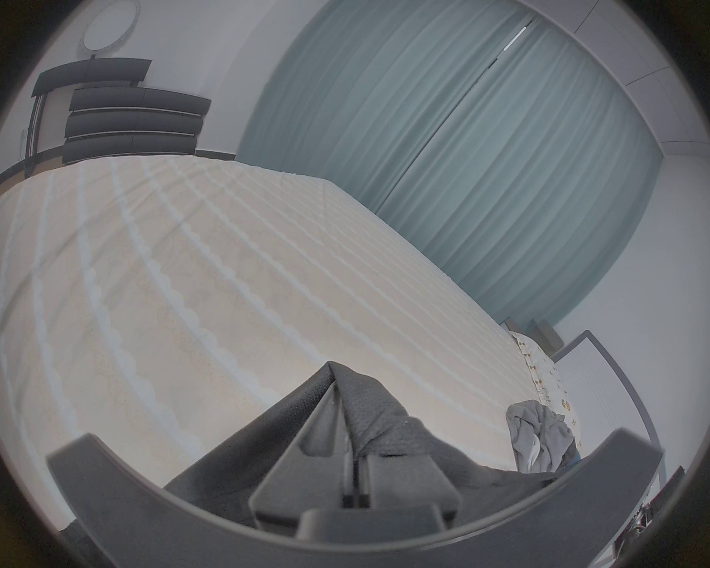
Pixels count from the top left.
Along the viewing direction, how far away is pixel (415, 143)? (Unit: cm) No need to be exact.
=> 105 centimeters from the camera.
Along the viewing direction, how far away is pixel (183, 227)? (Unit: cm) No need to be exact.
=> 22 centimeters from the camera.
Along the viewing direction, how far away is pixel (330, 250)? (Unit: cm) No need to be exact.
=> 43 centimeters from the camera.
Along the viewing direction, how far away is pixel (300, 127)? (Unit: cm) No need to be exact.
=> 127 centimeters from the camera.
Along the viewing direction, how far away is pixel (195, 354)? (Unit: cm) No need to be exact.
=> 14 centimeters from the camera.
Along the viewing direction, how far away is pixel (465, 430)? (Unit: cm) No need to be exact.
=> 24 centimeters from the camera.
